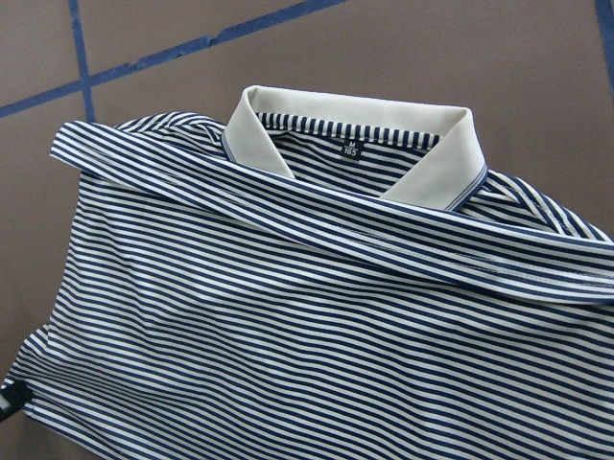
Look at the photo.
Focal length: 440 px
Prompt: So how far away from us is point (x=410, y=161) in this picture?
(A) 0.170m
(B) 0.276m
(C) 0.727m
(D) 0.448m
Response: B

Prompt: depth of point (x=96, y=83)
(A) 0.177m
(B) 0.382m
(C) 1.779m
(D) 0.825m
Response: B

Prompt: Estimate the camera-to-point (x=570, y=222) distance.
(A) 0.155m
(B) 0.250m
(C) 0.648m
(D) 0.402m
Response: B

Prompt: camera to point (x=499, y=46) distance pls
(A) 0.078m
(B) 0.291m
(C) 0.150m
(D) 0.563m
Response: B

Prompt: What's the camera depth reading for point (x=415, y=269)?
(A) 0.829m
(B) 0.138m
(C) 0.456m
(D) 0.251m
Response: D

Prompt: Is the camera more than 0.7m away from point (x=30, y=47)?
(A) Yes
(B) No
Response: B

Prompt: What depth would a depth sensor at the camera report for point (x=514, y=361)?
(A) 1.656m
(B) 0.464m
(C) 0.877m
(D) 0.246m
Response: D

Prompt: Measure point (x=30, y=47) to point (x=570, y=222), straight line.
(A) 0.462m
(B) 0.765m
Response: A

